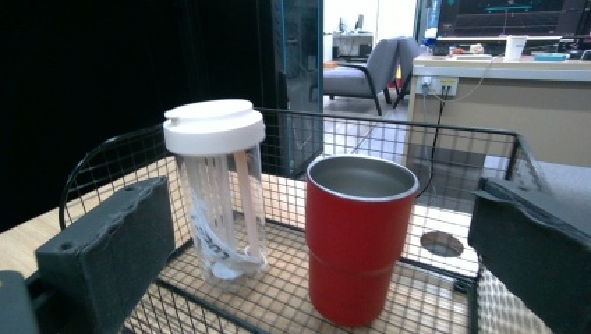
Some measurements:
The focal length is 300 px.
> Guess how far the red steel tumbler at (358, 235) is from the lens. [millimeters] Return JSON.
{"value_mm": 210}
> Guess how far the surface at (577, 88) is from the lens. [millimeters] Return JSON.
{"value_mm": 1164}
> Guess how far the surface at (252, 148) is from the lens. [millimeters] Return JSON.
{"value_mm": 260}
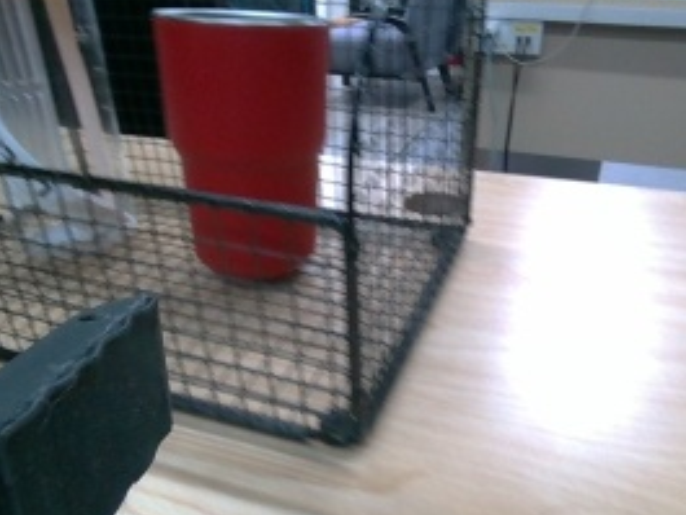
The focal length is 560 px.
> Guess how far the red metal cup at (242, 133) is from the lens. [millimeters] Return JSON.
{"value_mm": 273}
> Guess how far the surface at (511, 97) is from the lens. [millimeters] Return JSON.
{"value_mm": 1501}
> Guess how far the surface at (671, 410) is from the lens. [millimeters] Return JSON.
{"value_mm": 227}
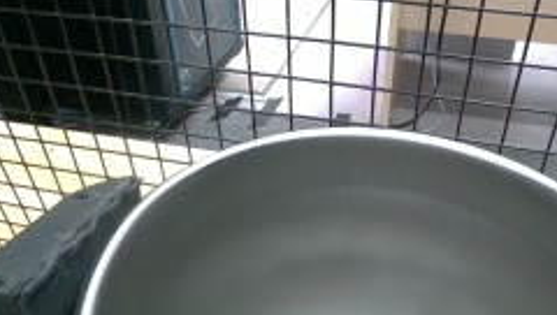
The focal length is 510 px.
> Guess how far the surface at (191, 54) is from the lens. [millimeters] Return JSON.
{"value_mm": 1611}
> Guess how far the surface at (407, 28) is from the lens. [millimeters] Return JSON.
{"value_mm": 1429}
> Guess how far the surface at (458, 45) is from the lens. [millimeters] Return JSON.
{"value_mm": 1729}
